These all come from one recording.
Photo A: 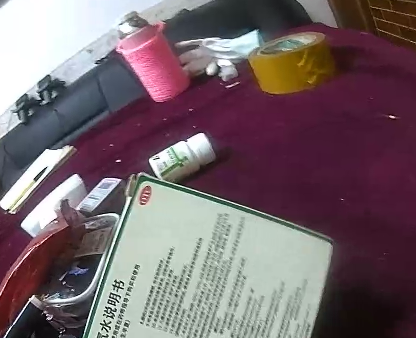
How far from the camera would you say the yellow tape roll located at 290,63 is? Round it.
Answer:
approx. 37 cm
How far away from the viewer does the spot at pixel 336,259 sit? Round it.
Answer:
approx. 17 cm
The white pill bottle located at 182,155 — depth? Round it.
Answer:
approx. 31 cm
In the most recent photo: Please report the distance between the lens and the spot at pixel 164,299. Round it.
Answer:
approx. 9 cm
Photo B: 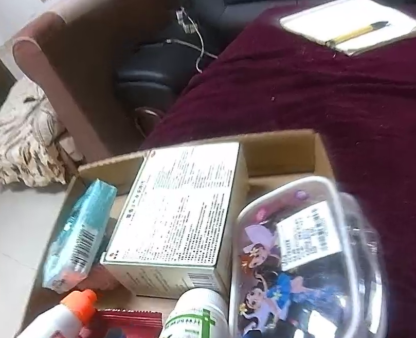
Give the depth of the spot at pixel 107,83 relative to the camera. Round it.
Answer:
approx. 128 cm
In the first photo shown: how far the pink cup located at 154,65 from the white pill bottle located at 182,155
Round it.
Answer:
approx. 32 cm
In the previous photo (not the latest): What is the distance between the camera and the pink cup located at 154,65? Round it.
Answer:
approx. 56 cm
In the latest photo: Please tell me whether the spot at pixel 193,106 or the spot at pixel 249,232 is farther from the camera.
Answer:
the spot at pixel 193,106
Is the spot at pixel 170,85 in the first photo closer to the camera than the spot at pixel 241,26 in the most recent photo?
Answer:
yes
